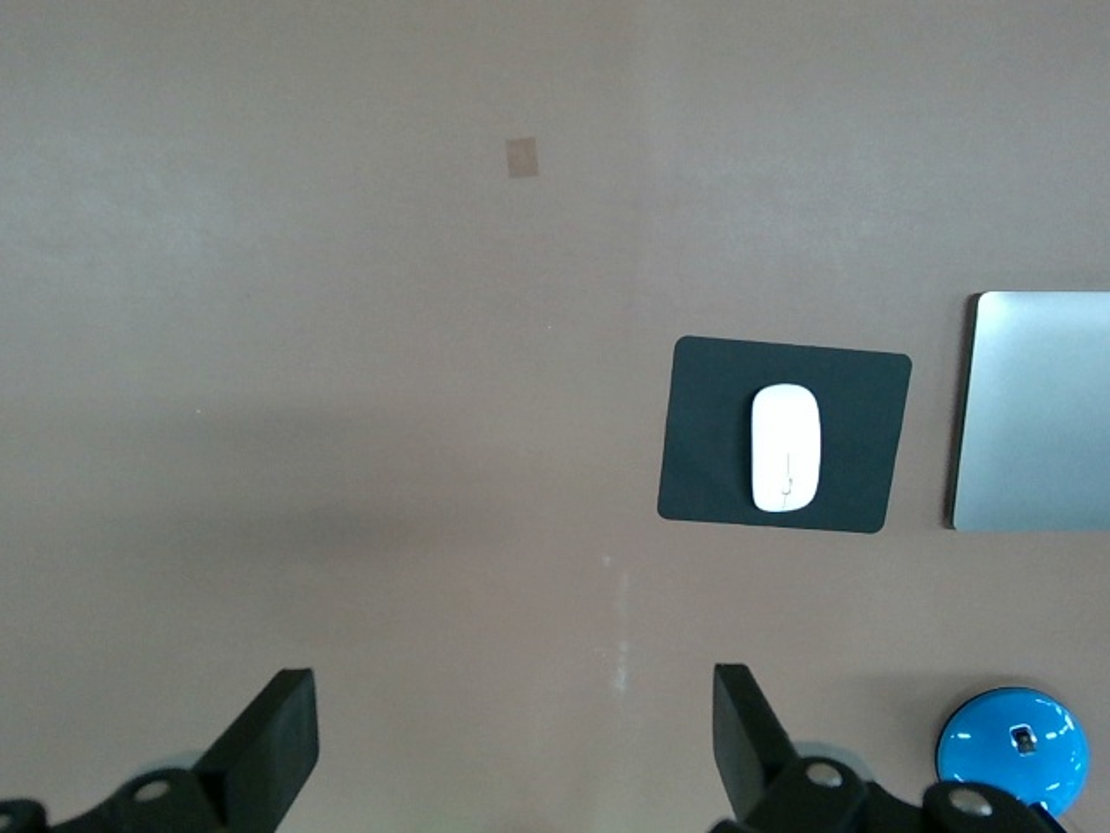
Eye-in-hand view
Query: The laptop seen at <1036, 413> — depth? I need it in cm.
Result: 58.0 centimetres
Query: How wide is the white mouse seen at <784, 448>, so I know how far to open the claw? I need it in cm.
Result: 5.9 centimetres
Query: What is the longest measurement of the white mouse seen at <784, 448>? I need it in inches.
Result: 4.3 inches
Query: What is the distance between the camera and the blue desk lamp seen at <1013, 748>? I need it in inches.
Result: 24.8 inches
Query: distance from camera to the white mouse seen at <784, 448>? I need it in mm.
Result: 567 millimetres
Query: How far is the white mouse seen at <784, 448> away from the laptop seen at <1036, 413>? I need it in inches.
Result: 8.9 inches
